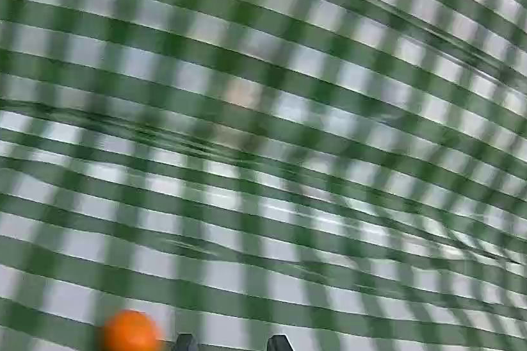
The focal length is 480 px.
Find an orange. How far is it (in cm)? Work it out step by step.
Location: (132, 336)
Edges: (102, 336), (160, 336)
Apparent size = 160 - 102 = 58 px
True size ~ 4.0 cm
Distance from the camera = focal length * true size / apparent size = 480 * 4.0 / 58 = 33.1 cm
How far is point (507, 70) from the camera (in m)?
0.552
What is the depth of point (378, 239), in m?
0.541
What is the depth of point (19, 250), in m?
0.353
